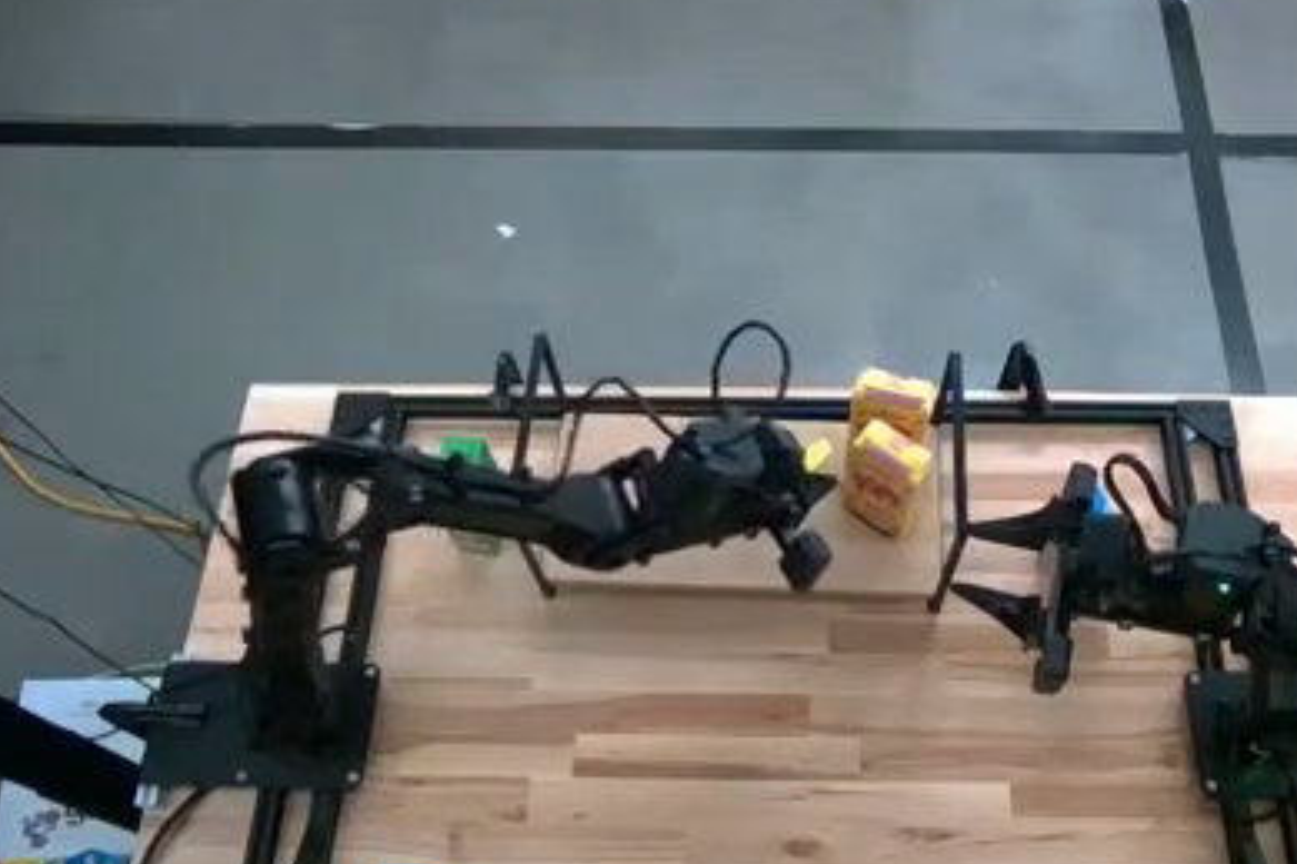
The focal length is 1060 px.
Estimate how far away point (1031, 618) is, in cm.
80.3
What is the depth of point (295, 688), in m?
0.898
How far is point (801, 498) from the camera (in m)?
0.966
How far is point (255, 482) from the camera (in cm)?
71.3
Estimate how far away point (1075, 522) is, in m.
0.834
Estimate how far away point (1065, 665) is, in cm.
78.5
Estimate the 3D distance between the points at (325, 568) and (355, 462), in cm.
7.8
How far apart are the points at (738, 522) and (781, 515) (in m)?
0.048
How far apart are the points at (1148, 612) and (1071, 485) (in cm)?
11.4
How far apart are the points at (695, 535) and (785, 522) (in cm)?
9.8
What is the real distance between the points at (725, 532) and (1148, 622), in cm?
35.8
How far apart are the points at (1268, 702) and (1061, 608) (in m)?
0.229
